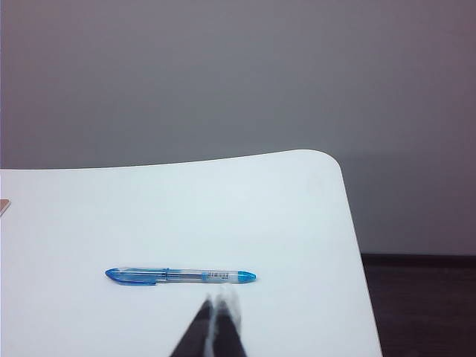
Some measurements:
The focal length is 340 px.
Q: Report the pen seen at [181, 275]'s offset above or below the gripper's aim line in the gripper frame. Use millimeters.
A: Move the gripper 178 millimeters down.
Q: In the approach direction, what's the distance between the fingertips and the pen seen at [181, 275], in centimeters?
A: 17.3 centimeters ahead.
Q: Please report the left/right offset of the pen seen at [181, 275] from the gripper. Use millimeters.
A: Best guess: 55 millimeters left.
